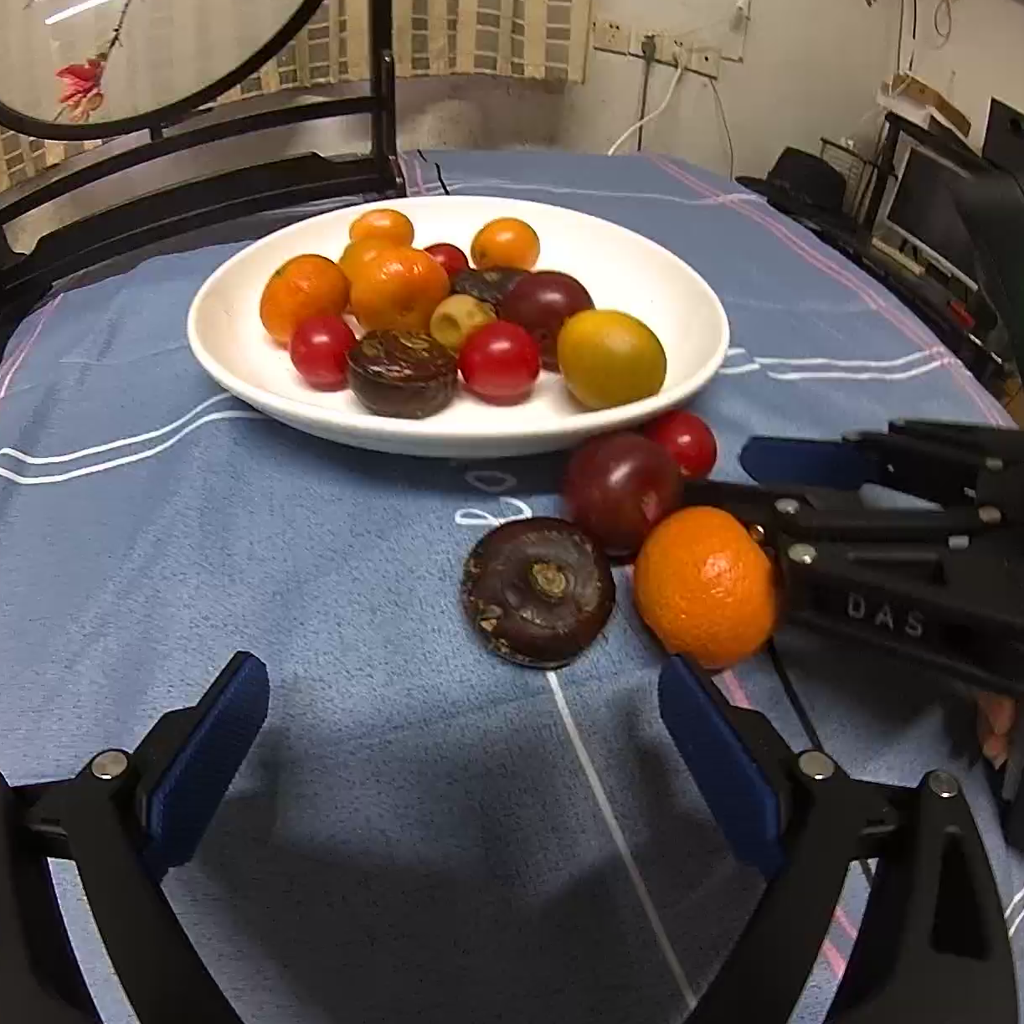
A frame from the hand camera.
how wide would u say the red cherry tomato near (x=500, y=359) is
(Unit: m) 0.030 metres.
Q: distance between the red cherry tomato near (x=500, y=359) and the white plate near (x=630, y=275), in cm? 14.4 centimetres.
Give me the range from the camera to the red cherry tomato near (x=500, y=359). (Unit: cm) 18.0 centimetres.
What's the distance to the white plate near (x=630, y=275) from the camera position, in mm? 263 millimetres.
